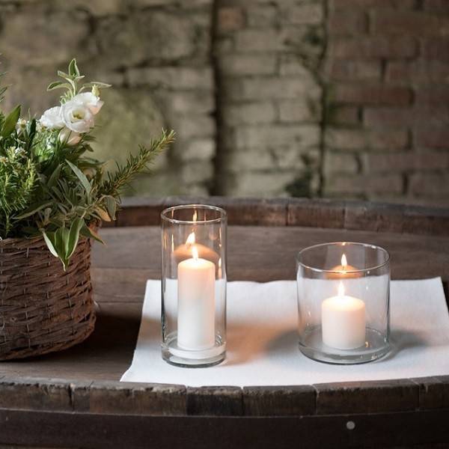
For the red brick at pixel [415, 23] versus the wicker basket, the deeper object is the red brick.
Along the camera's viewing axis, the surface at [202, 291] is 2.01 metres out.
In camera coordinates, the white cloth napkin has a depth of 2.09 metres.
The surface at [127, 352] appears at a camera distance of 2.06 metres.
